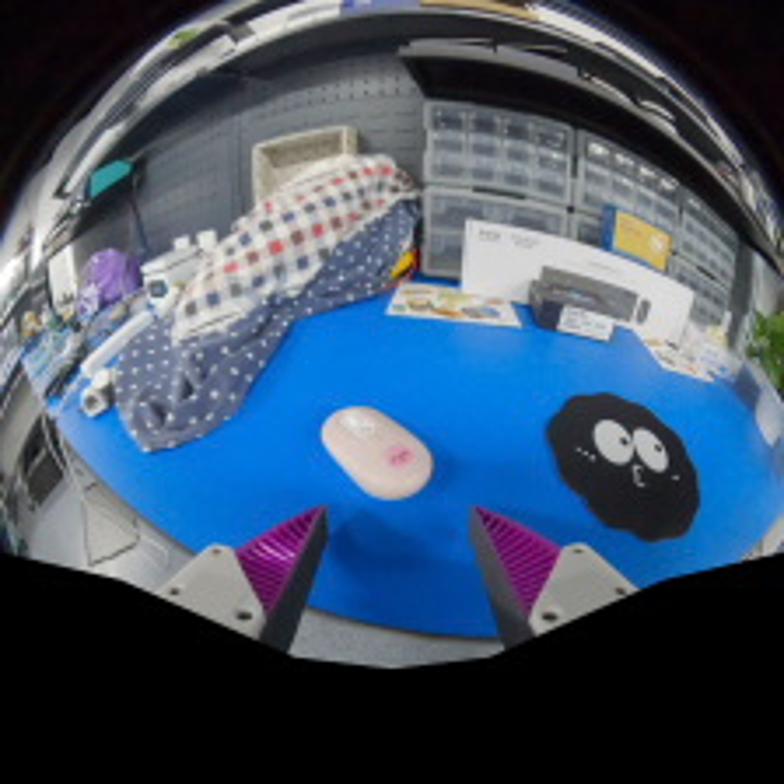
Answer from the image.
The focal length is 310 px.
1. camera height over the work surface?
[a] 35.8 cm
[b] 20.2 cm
b
